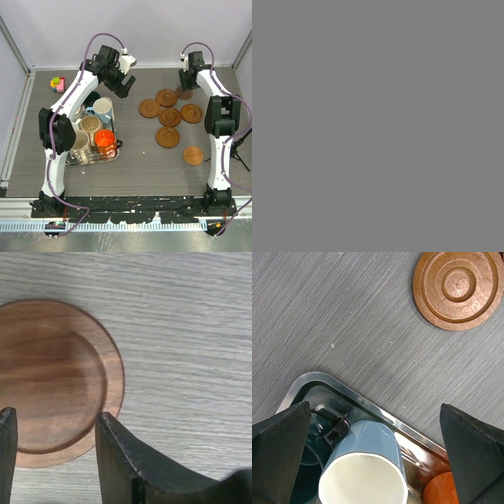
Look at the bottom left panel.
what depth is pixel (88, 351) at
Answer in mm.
That's 166 mm.
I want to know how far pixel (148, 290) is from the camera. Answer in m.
Roughly 0.171 m from the viewpoint.
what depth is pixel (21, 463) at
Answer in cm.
Its depth is about 17.3 cm.
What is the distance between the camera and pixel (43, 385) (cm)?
Roughly 16.5 cm from the viewpoint.
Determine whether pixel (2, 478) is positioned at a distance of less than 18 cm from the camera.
Yes
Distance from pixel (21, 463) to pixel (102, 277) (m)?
The distance is about 0.105 m.
